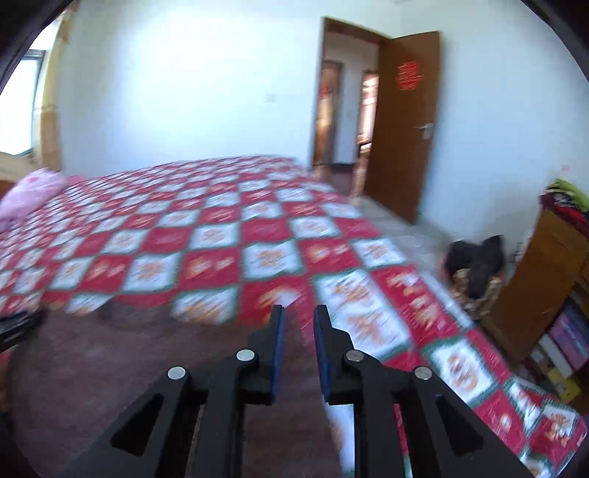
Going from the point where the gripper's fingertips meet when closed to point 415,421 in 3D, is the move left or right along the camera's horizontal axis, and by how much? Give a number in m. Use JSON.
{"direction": "right", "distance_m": 0.035}

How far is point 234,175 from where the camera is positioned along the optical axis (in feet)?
2.455

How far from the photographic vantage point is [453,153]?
56.63 inches

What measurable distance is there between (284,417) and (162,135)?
2303 mm

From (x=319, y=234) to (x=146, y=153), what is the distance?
2141 millimetres

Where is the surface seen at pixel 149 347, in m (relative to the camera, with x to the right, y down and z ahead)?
(-0.154, 0.099, 0.185)

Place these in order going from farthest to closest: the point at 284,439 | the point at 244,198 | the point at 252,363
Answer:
the point at 244,198, the point at 284,439, the point at 252,363

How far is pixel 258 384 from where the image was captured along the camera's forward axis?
0.211 ft

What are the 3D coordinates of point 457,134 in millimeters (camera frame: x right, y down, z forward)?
(1339, -997, 1340)

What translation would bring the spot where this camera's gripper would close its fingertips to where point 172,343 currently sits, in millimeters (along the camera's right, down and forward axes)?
(-129, 57, 65)

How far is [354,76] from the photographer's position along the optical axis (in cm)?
309.0

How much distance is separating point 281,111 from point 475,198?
1878mm

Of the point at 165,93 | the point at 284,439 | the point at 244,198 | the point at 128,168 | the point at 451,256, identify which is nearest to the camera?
the point at 284,439

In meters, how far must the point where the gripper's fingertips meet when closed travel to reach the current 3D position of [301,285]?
0.169

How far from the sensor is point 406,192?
6.560 ft

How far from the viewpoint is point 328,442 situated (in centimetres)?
12.7

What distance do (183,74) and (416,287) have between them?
234.9 centimetres

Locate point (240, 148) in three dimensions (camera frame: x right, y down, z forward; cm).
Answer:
(-53.2, -99.5, 194.9)

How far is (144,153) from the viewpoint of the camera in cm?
165.2

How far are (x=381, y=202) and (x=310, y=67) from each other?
1.674m

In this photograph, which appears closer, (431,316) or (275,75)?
(431,316)

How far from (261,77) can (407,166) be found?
1651 mm

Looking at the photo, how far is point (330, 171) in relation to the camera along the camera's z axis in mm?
3867

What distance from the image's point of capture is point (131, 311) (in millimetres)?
224

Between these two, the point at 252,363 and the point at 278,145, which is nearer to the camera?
the point at 252,363

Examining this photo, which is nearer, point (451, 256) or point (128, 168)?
point (451, 256)

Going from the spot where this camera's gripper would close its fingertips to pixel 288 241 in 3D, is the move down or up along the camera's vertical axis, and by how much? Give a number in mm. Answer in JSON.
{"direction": "up", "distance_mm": 56}
